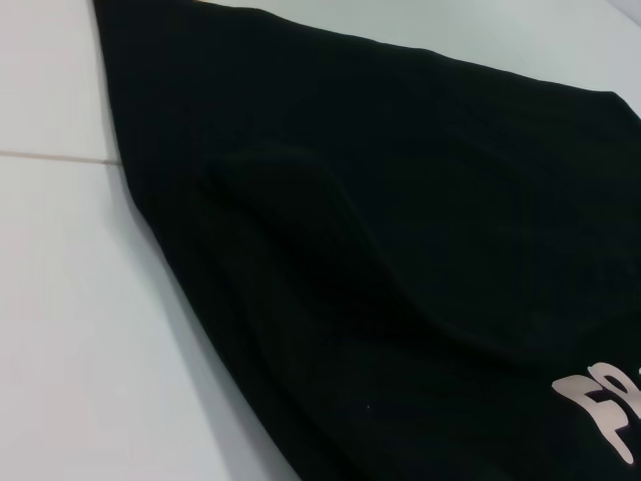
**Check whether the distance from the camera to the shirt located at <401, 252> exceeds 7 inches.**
yes

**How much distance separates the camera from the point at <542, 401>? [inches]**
10.7

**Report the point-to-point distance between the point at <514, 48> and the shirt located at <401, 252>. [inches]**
16.6

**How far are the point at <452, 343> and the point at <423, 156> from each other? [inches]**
6.9

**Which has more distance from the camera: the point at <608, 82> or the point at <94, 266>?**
point at <608, 82>

